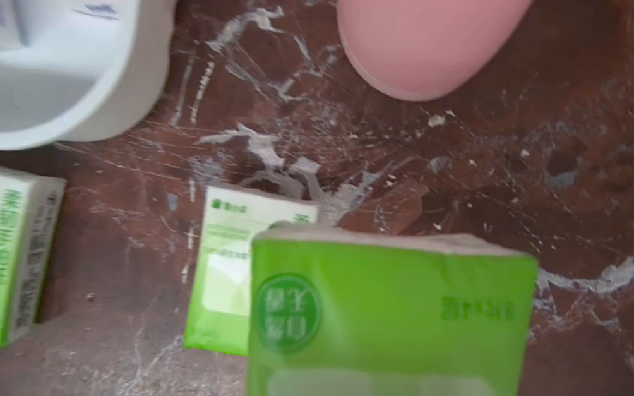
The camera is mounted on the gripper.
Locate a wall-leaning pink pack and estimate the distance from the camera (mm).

I'd need a view that shows the wall-leaning pink pack, and this one doesn't.

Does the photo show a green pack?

Yes.

